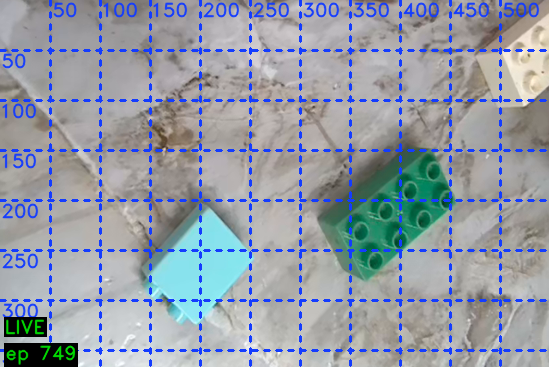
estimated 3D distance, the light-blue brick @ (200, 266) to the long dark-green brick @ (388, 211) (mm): 94
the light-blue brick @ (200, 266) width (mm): 39
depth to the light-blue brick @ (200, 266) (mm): 237
